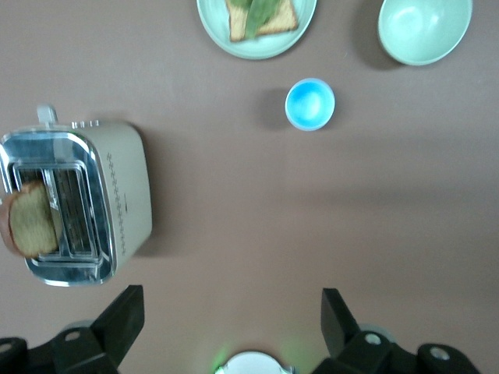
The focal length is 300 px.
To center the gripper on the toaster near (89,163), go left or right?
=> Should be left.
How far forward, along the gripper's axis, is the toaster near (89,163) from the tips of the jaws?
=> About 269 mm.
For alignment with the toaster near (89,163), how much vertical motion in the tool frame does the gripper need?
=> It's 78 mm up.
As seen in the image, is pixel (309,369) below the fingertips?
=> Yes.
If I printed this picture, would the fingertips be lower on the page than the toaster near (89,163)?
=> Yes.
